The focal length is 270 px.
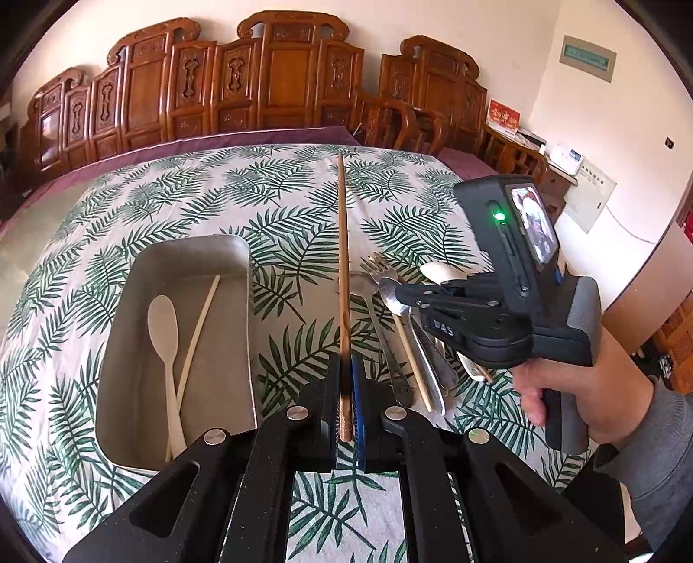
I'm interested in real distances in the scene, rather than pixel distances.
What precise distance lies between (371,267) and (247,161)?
1.247ft

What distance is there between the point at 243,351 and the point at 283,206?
0.242 m

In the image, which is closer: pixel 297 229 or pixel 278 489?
pixel 278 489

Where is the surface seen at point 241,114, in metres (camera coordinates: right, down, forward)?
(-0.473, -0.818, 0.938)

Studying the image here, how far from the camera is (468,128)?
123.2 cm

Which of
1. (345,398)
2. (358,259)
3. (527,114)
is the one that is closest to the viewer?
(345,398)

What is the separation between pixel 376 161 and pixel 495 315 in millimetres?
542

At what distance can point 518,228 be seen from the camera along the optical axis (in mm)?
105

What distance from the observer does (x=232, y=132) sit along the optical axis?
955 mm

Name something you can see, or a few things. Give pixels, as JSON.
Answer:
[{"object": "grey rectangular tray", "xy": [247, 303]}, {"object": "long brown wooden chopstick", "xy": [343, 277]}]

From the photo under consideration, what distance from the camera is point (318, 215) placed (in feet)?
1.227

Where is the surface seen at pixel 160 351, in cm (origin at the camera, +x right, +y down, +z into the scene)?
(-16.5, 5.0, 19.1)

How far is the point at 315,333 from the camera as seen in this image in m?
0.245

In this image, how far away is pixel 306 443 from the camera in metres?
0.070

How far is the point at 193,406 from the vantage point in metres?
0.175

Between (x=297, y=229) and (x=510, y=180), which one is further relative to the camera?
(x=297, y=229)

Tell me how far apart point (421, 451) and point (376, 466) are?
14 mm

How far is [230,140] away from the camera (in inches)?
33.84
